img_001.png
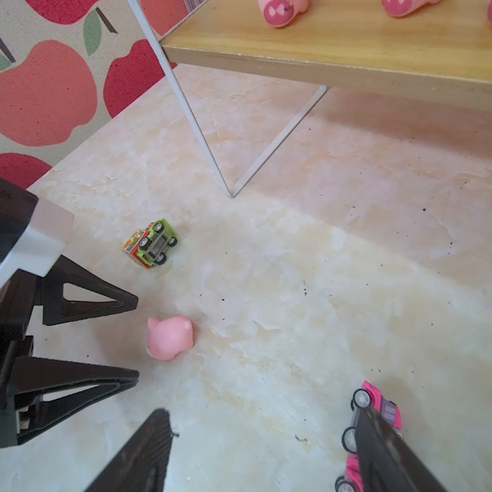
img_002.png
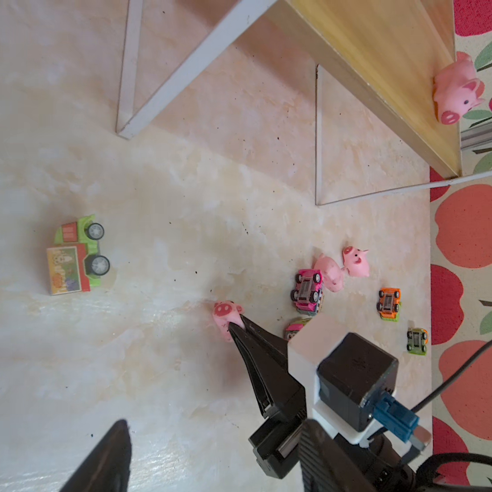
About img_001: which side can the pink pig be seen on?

left

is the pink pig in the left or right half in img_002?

right

